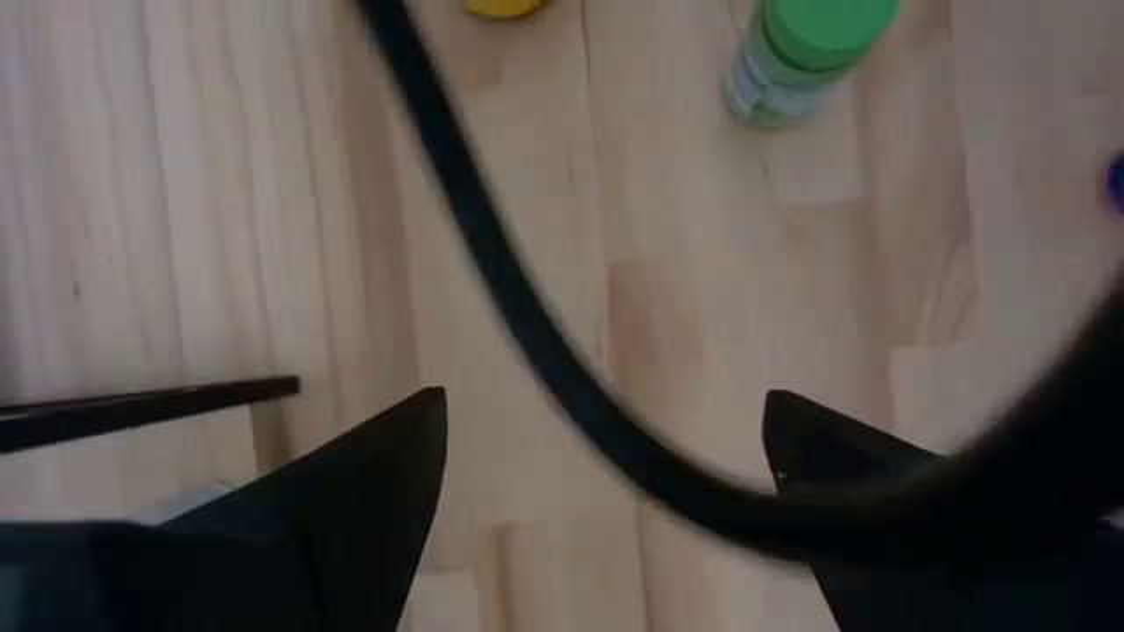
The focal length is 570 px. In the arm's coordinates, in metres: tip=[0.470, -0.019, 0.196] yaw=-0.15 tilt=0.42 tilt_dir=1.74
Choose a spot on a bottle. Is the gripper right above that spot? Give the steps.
Bottle: at (810, 35)
Where the gripper would land: (638, 374)
Gap right in the picture: about 0.066 m
Gap up in the picture: about 0.127 m
Picture right, in the arm's axes = (cos(yaw), sin(yaw)) = (cos(-0.15), sin(-0.15)) = (0.989, -0.149)
Picture up, in the arm's axes = (-sin(yaw), cos(yaw)) = (0.149, 0.989)
Move = gap right * picture right + gap up * picture up = 0.066 * (0.989, -0.149) + 0.127 * (0.149, 0.989) = (0.084, 0.116) m
Target = tip + move = (0.470, -0.019) + (0.084, 0.116) = (0.554, 0.097) m
Distance to move = sqrt(0.084^2 + 0.116^2) = 0.143 m
Lined up (within 0.02 m)? 0.143 >= 0.02, so no
